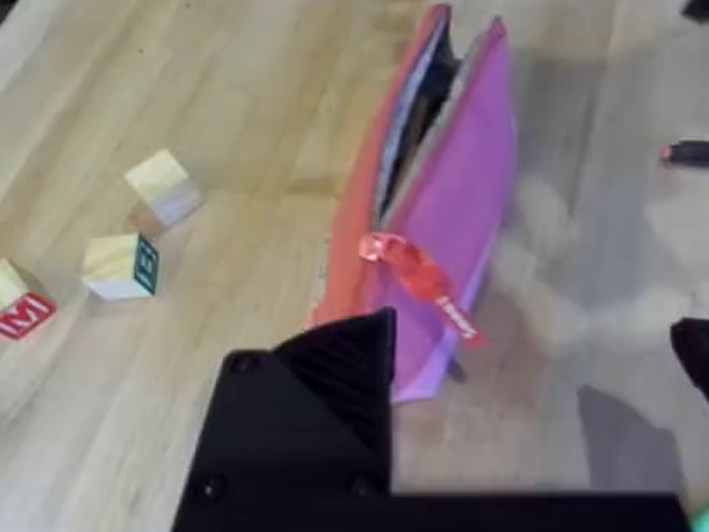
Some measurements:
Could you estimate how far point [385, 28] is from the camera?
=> 458 mm
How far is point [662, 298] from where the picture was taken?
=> 344 mm
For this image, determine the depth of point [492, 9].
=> 455 mm
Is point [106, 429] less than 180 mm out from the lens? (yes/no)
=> no
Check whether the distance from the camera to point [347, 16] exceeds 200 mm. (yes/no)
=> yes
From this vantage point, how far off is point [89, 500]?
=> 336 mm
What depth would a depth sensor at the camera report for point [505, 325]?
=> 349 mm
